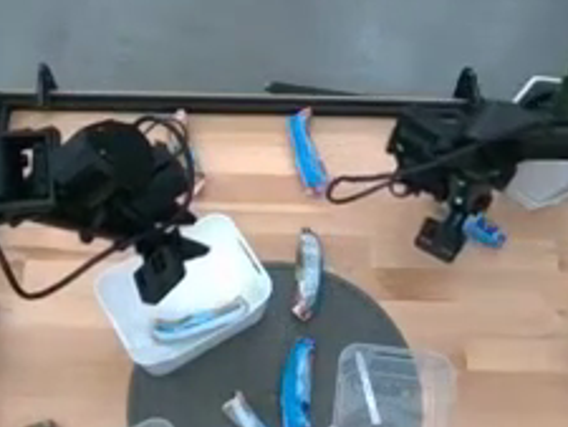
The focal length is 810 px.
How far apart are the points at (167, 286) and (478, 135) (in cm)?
36.9
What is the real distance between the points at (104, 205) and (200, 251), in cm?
13.6
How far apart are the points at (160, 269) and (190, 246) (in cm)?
7.8
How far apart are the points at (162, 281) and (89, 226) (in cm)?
8.8
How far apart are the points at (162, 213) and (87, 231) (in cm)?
11.9
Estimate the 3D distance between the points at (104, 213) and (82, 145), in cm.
10.7
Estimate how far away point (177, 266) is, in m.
0.770
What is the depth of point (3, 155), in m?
0.700
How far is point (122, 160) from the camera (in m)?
0.699
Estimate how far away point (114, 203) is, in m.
0.770
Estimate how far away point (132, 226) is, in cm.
79.6
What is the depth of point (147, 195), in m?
0.772
